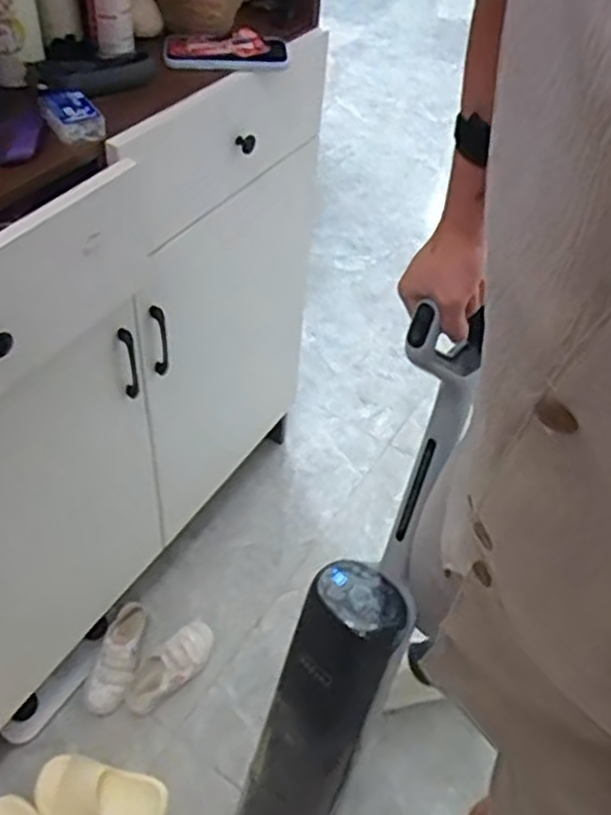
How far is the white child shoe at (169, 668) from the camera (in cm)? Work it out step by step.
Edges: (126, 705), (212, 630)
True span across the line of sight ≈ 20.7 cm
Span in pixels = √((212 − 126)² + (705 − 630)²) = 114 px
Focal length ≈ 730 px
Distance = focal length × true span ÷ span in pixels = 730 × 20.7 ÷ 114 = 132.6 cm
